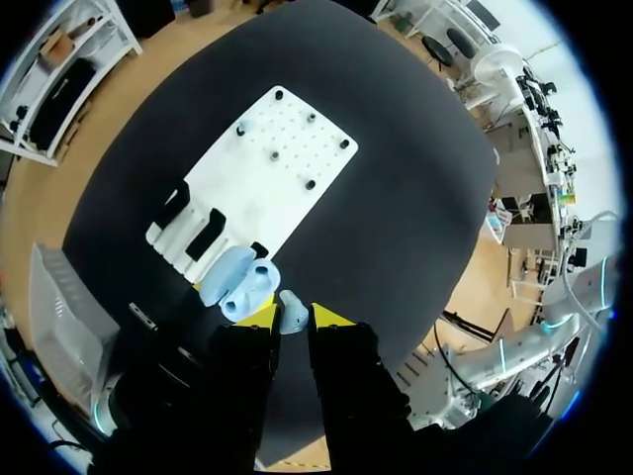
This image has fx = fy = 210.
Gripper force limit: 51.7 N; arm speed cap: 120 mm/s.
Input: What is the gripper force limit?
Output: The gripper force limit is 51.7 N.
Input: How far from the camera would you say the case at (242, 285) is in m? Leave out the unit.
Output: 0.131
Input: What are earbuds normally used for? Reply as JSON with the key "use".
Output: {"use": "listening to audio"}
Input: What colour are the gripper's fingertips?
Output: Yellow
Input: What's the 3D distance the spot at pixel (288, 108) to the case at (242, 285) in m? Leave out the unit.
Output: 0.253
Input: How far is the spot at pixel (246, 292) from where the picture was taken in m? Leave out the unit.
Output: 0.131
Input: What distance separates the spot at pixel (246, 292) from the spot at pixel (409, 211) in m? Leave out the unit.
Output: 0.281
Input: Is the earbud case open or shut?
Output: Open
